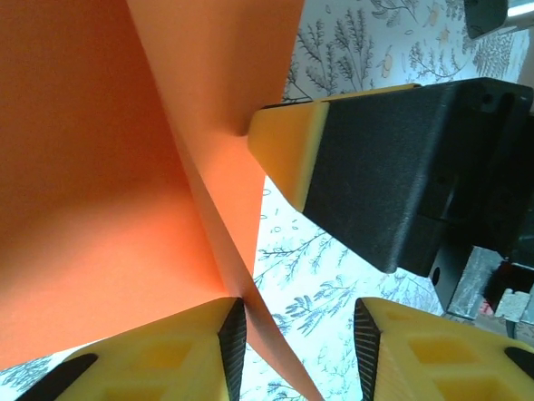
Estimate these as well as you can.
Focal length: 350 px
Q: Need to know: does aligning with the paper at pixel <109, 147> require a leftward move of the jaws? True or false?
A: true
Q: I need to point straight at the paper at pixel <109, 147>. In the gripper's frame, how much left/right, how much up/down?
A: left 0.056 m, then up 0.037 m
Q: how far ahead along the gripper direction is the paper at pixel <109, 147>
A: roughly 0.027 m
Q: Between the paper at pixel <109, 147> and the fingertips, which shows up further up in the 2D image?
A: the paper at pixel <109, 147>
